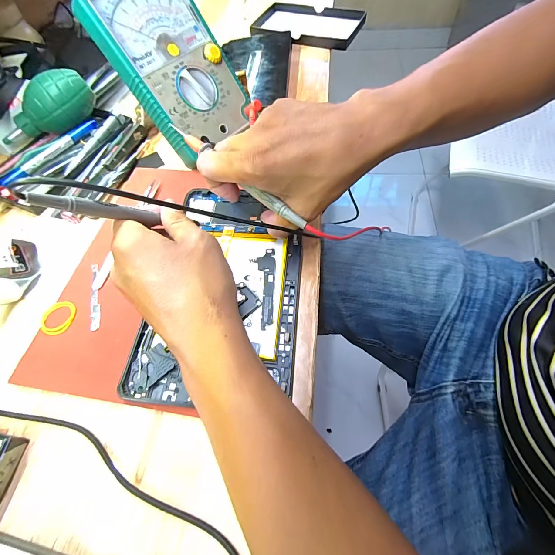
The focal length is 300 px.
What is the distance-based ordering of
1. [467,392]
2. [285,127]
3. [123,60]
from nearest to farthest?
[285,127], [123,60], [467,392]

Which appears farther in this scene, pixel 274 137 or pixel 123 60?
pixel 123 60

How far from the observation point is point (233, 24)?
79.6 cm

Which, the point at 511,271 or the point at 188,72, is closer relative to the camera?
the point at 188,72

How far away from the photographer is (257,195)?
237 millimetres

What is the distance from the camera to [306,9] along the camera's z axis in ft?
1.768

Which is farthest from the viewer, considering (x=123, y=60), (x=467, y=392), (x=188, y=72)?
(x=467, y=392)

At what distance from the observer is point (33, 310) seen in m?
0.261

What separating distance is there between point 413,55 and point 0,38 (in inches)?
96.67

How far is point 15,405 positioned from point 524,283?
0.532m

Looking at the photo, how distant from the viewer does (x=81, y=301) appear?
0.853 feet

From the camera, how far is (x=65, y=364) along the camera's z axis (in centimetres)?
23.3

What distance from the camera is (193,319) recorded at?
0.573 feet

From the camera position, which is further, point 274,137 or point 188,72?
point 188,72

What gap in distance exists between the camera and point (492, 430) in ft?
1.030

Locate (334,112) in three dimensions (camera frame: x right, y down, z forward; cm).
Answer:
(4.2, -12.0, 21.6)

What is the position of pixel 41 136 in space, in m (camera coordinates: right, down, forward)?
(-0.306, -0.183, 0.383)

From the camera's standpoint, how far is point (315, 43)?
488 millimetres

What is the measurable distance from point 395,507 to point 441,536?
0.045 metres

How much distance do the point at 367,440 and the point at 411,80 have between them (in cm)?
84.8

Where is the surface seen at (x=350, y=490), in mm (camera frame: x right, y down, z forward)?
(37, 109, 152)

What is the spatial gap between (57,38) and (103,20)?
0.423 metres

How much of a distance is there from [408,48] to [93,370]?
2681mm
